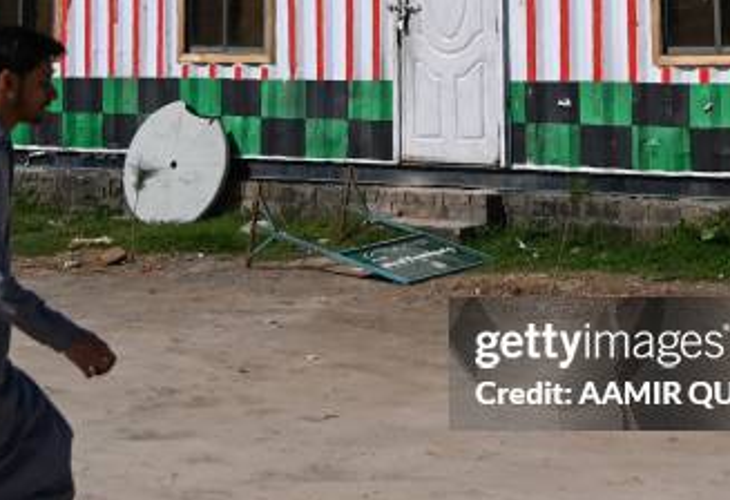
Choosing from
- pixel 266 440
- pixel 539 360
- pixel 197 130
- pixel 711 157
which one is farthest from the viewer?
pixel 197 130

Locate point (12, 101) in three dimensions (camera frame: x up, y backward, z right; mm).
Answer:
(367, -3044, -872)

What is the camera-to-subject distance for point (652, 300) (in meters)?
8.38

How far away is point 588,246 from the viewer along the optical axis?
10396 mm

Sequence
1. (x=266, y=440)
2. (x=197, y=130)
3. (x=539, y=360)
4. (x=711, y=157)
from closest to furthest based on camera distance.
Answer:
(x=266, y=440) → (x=539, y=360) → (x=711, y=157) → (x=197, y=130)

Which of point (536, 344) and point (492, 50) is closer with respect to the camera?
point (536, 344)

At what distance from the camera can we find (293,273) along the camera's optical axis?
9.60 m

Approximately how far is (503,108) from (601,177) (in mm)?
1065

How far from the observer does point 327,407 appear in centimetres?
594

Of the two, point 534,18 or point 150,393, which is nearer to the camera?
point 150,393

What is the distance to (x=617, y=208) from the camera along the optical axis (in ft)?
34.3

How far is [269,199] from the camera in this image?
11.8 m

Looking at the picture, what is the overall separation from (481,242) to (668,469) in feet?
18.5

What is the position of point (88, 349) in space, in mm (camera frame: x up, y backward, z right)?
(-228, -2848, -635)

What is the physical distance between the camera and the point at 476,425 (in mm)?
5665

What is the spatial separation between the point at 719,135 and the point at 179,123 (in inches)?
201

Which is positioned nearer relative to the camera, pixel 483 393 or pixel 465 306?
pixel 483 393

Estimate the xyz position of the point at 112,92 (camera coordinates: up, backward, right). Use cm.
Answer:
(161, -1264, -258)

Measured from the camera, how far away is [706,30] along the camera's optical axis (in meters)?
10.2

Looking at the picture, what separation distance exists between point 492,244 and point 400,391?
4.33m

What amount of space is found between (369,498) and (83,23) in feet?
30.4

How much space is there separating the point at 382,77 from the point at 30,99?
851 centimetres

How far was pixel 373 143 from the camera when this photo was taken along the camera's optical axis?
11521mm
